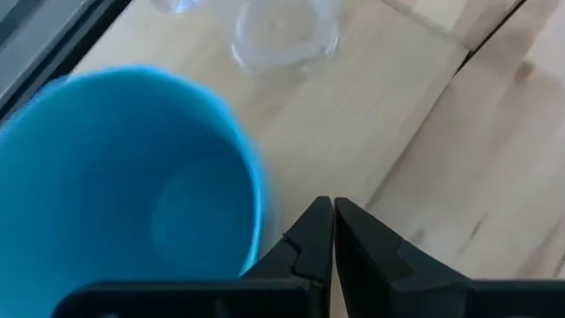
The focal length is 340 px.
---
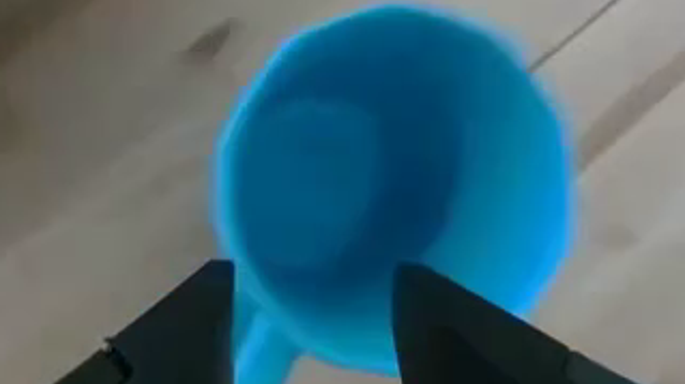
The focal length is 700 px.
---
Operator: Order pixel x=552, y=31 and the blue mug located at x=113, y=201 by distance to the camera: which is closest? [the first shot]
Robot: Comparing pixel x=552, y=31 with the blue mug located at x=113, y=201, the nearer to the camera is the blue mug located at x=113, y=201.
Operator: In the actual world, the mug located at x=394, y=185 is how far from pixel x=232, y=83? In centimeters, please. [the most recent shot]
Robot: The 3D distance between the mug located at x=394, y=185 and pixel x=232, y=83 comes to 6.8 cm.
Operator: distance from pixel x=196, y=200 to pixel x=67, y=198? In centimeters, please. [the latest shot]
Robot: The vector from pixel x=196, y=200 to pixel x=67, y=198 has a length of 4.4 cm.
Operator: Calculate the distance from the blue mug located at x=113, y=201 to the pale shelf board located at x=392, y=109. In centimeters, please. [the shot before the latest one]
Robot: From the blue mug located at x=113, y=201 to the pale shelf board located at x=392, y=109 it is 14.8 cm.
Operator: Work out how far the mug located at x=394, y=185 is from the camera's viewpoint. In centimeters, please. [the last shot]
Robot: The depth of the mug located at x=394, y=185 is 24.5 cm.
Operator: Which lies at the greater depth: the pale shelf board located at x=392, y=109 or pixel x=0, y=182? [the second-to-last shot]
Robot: Of the pale shelf board located at x=392, y=109 and pixel x=0, y=182, the camera is farther from the pale shelf board located at x=392, y=109.
